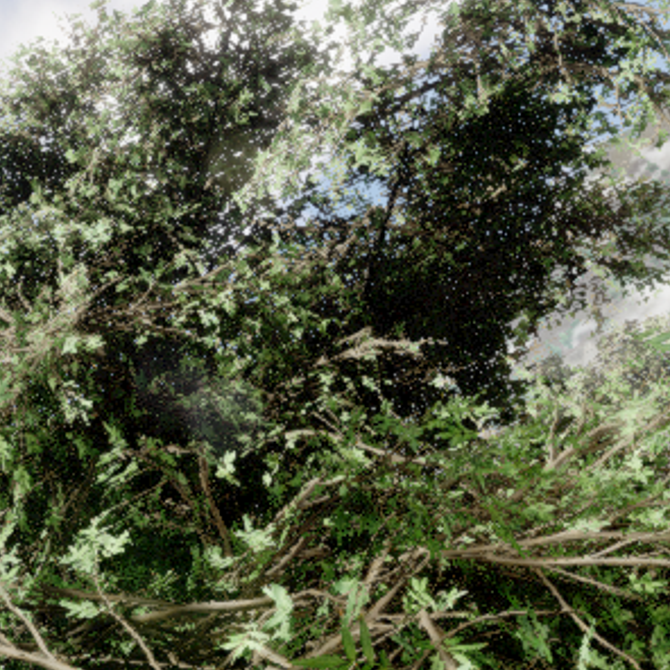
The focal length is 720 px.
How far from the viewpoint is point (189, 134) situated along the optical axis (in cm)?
604

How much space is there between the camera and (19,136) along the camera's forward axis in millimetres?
6304

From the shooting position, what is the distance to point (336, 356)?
17.0 ft

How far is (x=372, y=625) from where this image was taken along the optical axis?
4.56 ft

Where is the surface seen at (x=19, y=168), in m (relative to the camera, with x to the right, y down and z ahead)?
(-3.16, -1.66, 6.71)

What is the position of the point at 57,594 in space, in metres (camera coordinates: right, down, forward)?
(-0.77, 0.70, 1.95)

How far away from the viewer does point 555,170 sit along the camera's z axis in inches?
238

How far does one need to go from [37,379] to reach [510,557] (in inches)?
81.7

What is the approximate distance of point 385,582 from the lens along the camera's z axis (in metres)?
1.51

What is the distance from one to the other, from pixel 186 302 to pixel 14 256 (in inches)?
102

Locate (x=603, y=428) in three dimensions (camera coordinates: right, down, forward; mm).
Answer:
(665, 228, 2009)

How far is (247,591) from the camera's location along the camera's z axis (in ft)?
6.78

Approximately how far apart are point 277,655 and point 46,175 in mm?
6805

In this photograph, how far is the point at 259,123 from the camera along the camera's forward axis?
624 centimetres

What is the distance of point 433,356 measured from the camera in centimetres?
634
